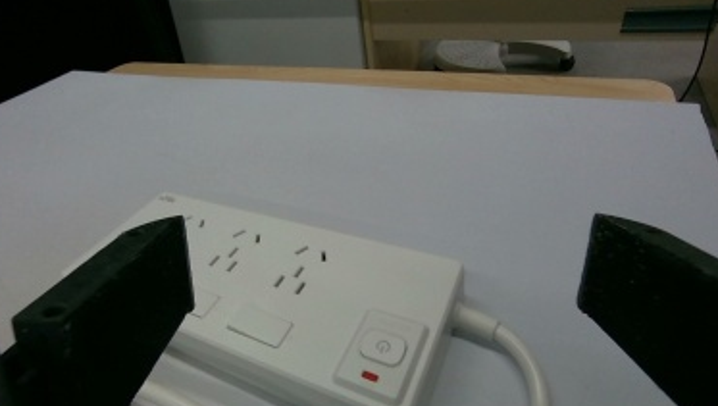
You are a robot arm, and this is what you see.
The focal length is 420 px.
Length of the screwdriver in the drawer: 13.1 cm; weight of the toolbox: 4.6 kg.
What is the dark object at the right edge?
It is one of the gripper's black fingers.
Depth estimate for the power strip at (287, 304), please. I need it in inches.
~7.8 inches
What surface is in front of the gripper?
A table with a white top
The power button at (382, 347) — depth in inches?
~6.8 inches
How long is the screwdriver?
The screwdriver is 13.1 cm long.
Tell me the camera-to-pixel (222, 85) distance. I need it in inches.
~20.3 inches
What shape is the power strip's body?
It is a rectangular block.
